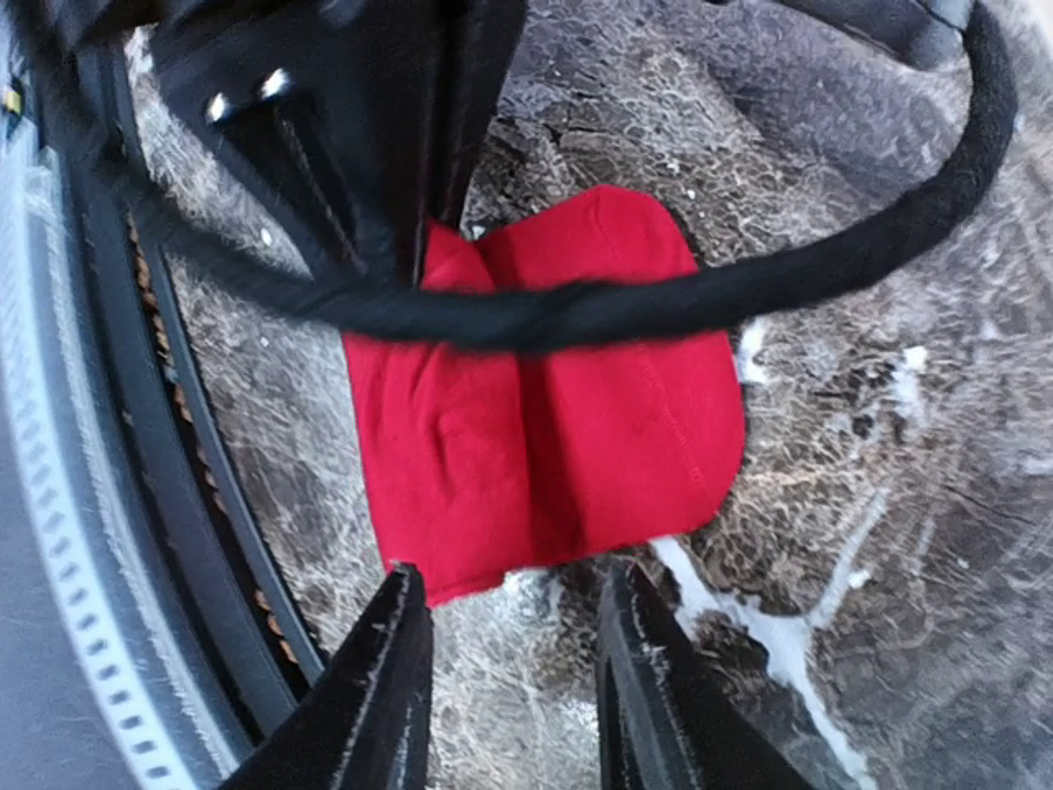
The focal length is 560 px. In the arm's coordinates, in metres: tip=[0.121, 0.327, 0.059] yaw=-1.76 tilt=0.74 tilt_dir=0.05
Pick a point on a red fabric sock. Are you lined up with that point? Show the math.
Red fabric sock: at (579, 453)
Going straight down, the gripper lands at: (561, 550)
Gap right in the image ≈ 0.004 m
Gap up in the image ≈ 0.022 m
Image right, in the arm's axes = (cos(yaw), sin(yaw)) = (cos(-1.76), sin(-1.76)) = (-0.188, -0.982)
Image up, in the arm's axes = (-sin(yaw), cos(yaw)) = (0.982, -0.188)
Move = gap right · image right + gap up · image up = 0.004 · (-0.188, -0.982) + 0.022 · (0.982, -0.188) = (0.021, -0.008) m
Target = tip + move = (0.121, 0.327) + (0.021, -0.008) = (0.142, 0.319) m
Distance to move = √(0.021² + (-0.008)²) = 0.022 m
Lined up (within 0.02 m)? 0.022 ≥ 0.02, so no
